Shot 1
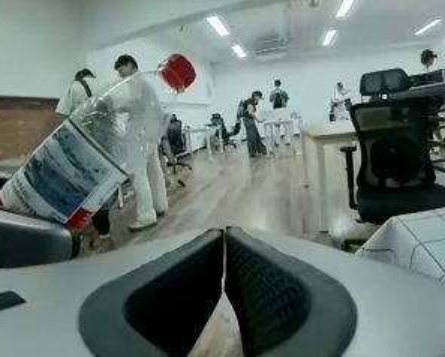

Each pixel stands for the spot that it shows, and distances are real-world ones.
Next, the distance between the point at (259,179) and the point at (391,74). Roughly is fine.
distance from the point at (259,179) to the point at (391,74) is roughly 2.3m

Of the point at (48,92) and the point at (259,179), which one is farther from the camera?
Between the point at (48,92) and the point at (259,179), the one that lies farther from the camera is the point at (259,179).

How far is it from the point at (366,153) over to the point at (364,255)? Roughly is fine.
distance from the point at (366,153) to the point at (364,255) is roughly 1.2m

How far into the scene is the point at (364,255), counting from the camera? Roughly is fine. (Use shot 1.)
The camera sees the point at (364,255) at a depth of 0.4m.

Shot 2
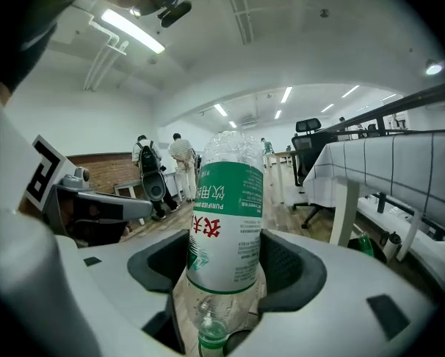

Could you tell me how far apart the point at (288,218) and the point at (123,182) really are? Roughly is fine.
The distance of the point at (288,218) from the point at (123,182) is about 3.1m.

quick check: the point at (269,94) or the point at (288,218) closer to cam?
From the camera's viewpoint, the closer of the point at (269,94) and the point at (288,218) is the point at (288,218).

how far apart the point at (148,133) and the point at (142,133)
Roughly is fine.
The distance from the point at (148,133) to the point at (142,133) is 0.2m.

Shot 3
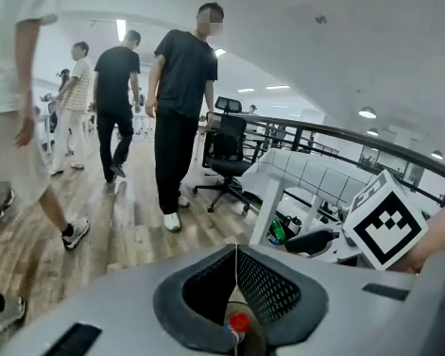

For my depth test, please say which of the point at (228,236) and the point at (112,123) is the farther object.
Checking the point at (228,236) against the point at (112,123), the farther from the camera turns out to be the point at (112,123).

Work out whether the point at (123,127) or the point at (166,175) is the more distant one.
Seen from the camera, of the point at (123,127) and the point at (166,175) the further one is the point at (123,127).

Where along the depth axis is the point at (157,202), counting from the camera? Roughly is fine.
The estimated depth of the point at (157,202) from the camera is 1.3m.

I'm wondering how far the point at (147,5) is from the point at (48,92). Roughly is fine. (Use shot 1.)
Between the point at (48,92) and the point at (147,5), the distance is 1.7m.

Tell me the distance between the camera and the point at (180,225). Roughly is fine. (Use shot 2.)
The z-distance from the camera to the point at (180,225) is 1.5m.

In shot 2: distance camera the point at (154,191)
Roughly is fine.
The point at (154,191) lies at roughly 1.7m from the camera.

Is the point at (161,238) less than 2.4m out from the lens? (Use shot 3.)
Yes.

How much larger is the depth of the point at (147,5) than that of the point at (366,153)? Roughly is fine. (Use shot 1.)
Seen from the camera, the point at (147,5) lies further off than the point at (366,153) by about 0.8m.

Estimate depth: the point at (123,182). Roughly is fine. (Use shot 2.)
The distance from the camera to the point at (123,182) comes out to 2.0m.

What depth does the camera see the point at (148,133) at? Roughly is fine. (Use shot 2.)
The point at (148,133) has a depth from the camera of 2.6m.

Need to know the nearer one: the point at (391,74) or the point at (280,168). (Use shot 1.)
Between the point at (391,74) and the point at (280,168), the one more in the foreground is the point at (391,74).

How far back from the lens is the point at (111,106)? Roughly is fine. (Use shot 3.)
Seen from the camera, the point at (111,106) lies at a depth of 1.2m.

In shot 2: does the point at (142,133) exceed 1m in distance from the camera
Yes.

